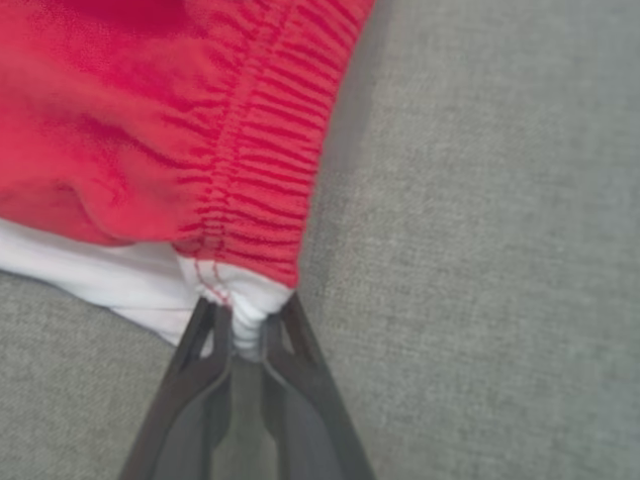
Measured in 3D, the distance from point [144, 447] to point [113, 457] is 50 mm.
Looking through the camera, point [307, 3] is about 122 mm away.
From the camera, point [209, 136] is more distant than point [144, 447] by 48 mm.
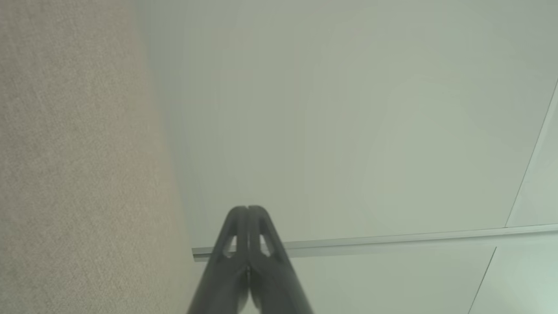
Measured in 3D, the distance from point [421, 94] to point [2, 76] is 827 mm.
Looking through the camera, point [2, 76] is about 170 mm away.
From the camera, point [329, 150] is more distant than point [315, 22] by 125 mm.
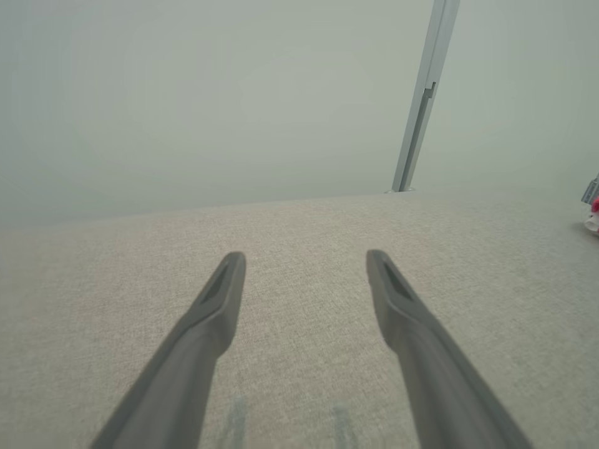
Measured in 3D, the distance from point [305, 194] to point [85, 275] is 560 mm.
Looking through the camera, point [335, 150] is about 726 mm away.
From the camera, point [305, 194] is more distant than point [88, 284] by 531 mm.
